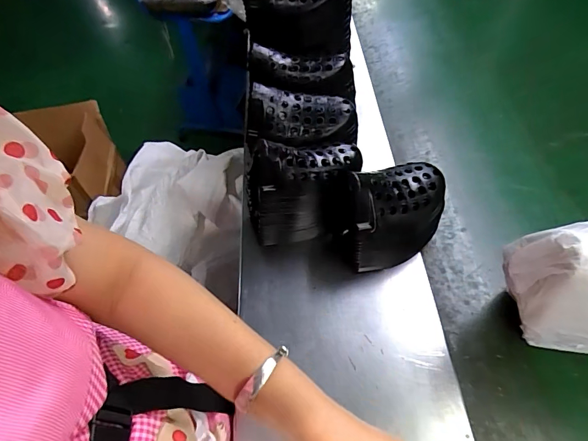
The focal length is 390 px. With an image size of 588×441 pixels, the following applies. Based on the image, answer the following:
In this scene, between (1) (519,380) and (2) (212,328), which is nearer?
(2) (212,328)

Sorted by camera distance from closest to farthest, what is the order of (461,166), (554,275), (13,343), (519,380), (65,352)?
(13,343)
(65,352)
(554,275)
(519,380)
(461,166)

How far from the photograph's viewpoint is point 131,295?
0.307 meters

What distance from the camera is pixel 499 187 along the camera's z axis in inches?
22.82

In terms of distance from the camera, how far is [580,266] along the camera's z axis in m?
0.252

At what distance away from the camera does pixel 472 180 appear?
0.589 meters

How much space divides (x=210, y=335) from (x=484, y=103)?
72.1 cm

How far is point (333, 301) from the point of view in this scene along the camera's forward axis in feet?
1.548

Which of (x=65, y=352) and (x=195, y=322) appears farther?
(x=195, y=322)

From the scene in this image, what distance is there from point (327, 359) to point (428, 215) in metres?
0.205

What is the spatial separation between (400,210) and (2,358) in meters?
0.377

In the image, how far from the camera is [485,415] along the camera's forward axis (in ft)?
1.325

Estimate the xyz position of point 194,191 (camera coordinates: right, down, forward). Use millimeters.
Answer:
(-192, -56, 747)

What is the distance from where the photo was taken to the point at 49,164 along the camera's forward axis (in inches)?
9.86

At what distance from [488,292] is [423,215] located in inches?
5.36

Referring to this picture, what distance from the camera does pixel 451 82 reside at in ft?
2.658

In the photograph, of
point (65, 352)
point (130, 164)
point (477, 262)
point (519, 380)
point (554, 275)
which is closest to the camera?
point (65, 352)

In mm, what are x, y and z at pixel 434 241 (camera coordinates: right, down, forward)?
(193, 29, 529)

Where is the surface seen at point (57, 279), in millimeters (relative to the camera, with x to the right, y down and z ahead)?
(-150, 37, 244)

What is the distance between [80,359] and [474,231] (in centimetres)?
49.2

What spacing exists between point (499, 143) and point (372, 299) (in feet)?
1.217

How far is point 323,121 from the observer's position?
50.6 centimetres

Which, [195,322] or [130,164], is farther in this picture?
[130,164]
